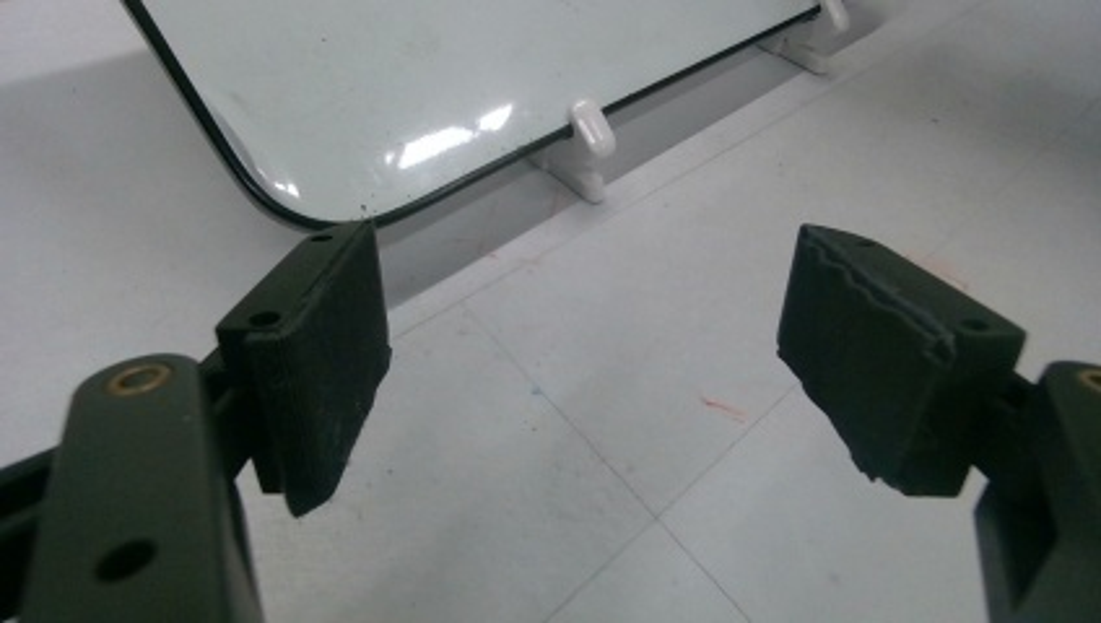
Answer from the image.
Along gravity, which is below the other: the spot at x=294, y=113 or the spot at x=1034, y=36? spot at x=1034, y=36
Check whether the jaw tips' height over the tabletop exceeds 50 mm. yes
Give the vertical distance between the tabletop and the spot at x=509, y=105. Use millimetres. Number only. 41
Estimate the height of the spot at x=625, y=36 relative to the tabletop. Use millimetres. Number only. 46
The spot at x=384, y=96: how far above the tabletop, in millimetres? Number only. 52
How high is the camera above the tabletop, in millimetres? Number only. 153
